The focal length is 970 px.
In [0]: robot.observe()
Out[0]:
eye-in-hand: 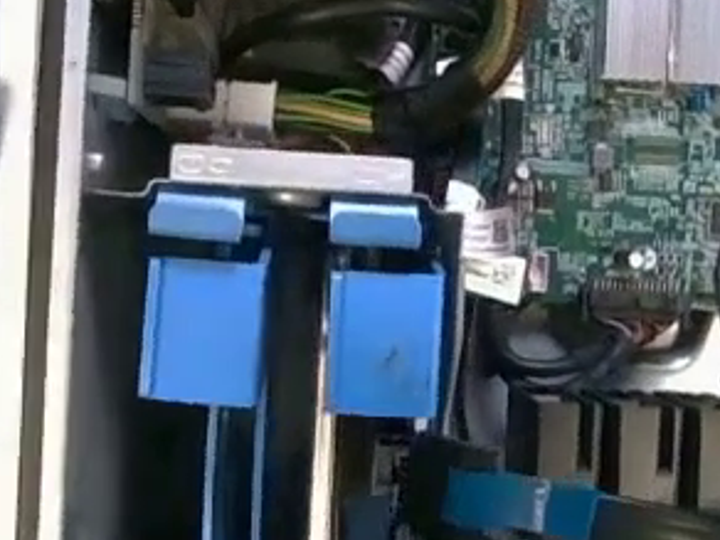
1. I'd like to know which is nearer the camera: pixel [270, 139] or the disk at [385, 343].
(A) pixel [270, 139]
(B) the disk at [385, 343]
(B)
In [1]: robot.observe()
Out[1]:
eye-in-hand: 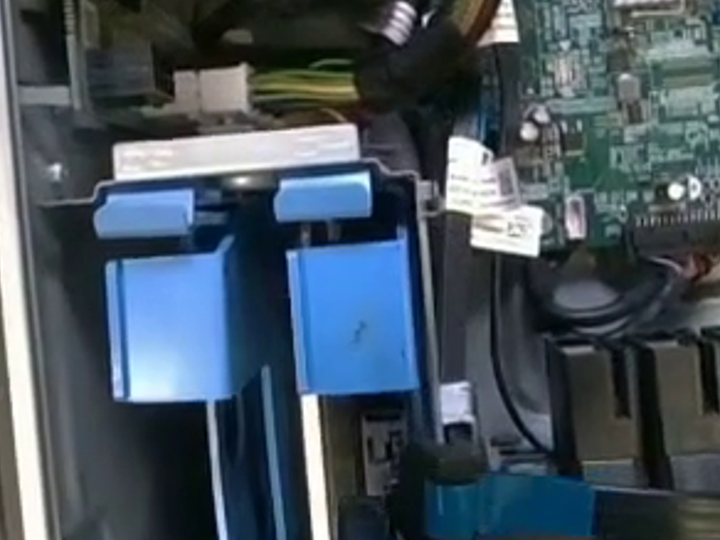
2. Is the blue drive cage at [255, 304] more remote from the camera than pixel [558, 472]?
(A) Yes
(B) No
(B)
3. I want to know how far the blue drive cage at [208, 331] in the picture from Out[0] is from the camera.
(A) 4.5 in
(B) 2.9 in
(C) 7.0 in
(C)
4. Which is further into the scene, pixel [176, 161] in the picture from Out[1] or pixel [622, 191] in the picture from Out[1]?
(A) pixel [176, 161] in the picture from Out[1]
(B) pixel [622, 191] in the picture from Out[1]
(B)
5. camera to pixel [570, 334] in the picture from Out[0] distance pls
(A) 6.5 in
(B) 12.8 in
(B)
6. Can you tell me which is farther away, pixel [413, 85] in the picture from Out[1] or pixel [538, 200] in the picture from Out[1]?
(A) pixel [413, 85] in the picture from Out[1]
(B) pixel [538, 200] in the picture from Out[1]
(B)
